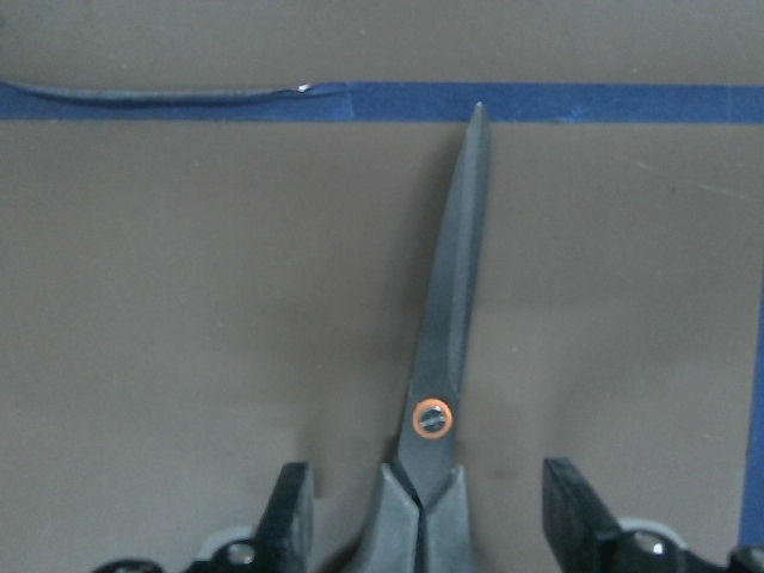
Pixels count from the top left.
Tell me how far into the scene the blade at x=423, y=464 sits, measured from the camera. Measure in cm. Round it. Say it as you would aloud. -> Fifteen centimetres
